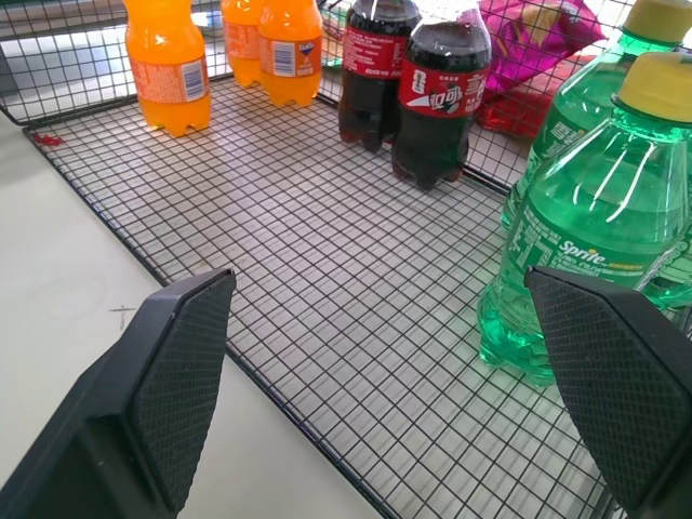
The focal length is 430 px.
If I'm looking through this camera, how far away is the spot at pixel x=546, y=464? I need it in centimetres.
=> ~20.1 cm
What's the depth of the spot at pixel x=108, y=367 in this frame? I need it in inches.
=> ~2.4 in
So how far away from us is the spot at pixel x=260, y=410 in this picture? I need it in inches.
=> ~8.2 in
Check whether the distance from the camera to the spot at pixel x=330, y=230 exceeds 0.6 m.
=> no
